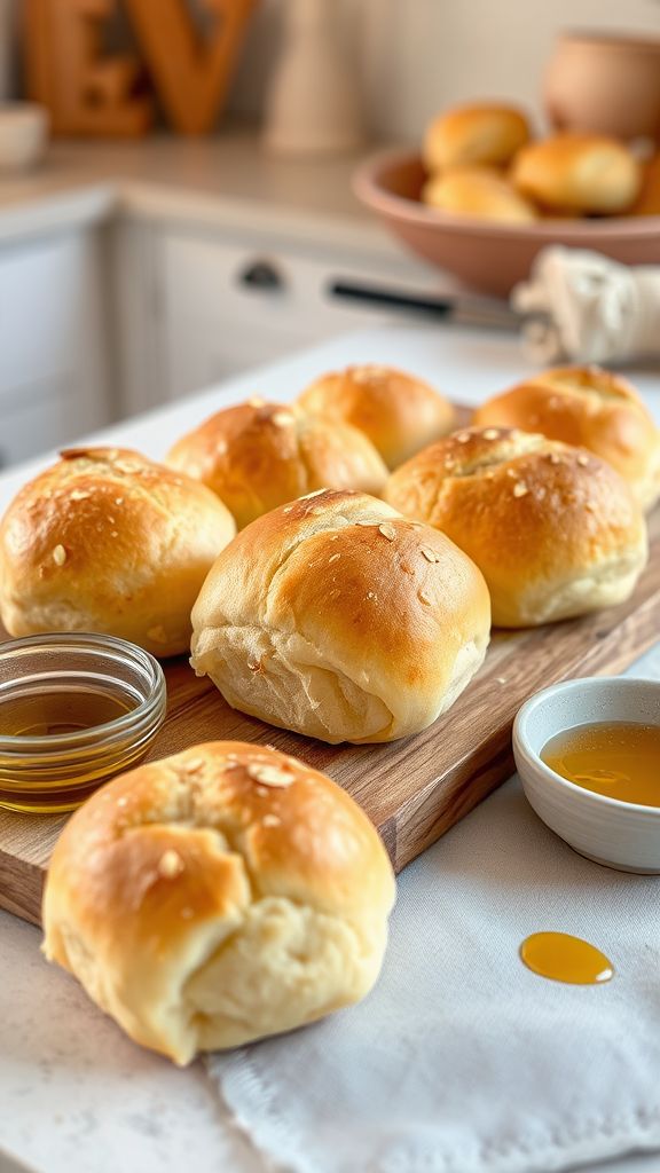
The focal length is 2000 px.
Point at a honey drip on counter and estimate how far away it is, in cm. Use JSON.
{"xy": [565, 959], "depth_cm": 50.9}
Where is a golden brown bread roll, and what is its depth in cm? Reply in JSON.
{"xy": [220, 898], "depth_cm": 47.0}
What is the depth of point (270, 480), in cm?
63.5
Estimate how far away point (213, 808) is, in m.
0.48
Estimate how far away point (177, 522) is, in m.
0.59
